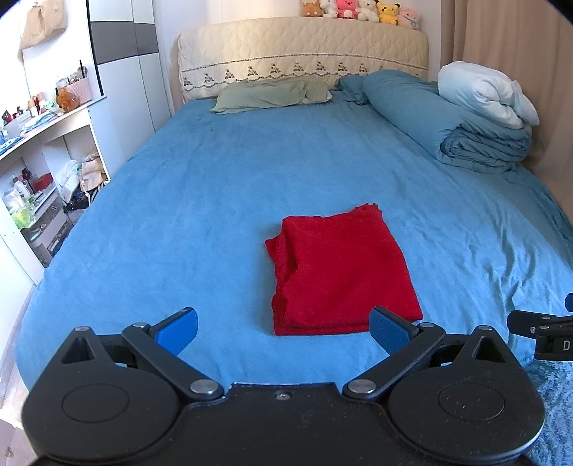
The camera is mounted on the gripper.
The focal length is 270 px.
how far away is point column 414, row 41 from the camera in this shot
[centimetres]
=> 131.8 cm
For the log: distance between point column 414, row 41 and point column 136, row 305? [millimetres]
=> 2204 mm
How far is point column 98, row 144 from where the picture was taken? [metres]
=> 0.869 m
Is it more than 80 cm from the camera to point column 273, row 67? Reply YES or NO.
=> YES
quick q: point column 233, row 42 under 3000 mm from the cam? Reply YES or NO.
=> YES
